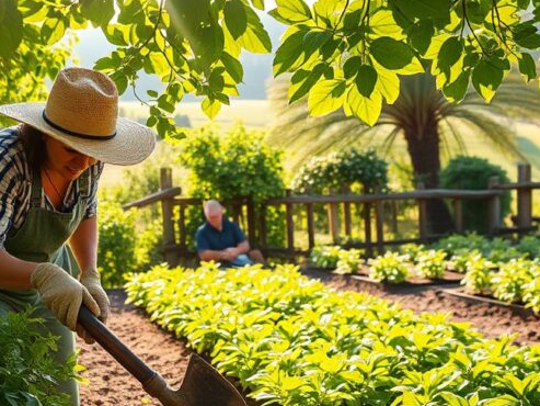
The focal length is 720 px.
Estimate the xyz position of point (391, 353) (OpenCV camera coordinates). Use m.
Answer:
(0.59, 0.73, 3.48)

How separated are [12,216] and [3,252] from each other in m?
0.30

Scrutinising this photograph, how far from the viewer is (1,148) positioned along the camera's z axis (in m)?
2.72

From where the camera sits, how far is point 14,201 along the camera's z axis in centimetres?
279

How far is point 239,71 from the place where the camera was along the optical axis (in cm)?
221

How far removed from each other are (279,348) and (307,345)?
176mm

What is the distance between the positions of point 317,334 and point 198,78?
2176 mm

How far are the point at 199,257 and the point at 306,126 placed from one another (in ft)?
30.3

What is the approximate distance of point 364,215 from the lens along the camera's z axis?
37.8ft

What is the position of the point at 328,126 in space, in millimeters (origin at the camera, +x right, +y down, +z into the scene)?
(1422, -1852, 17721)

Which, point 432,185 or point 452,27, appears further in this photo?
point 432,185

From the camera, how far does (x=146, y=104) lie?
2.81m

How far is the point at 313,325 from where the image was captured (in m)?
4.46

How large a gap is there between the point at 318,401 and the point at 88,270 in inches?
48.0

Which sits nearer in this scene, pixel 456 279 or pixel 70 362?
pixel 70 362

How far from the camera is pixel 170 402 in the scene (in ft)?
7.73

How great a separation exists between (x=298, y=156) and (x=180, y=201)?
844 centimetres

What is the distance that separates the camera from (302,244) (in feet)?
38.6

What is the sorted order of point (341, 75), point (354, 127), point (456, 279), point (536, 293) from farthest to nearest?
point (354, 127) → point (456, 279) → point (536, 293) → point (341, 75)

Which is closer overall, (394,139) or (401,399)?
(401,399)

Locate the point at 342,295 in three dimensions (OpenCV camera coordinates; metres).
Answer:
(0.57, 0.72, 5.61)

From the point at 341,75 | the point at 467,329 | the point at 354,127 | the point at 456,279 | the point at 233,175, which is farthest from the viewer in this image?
the point at 354,127

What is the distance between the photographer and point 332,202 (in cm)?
1127
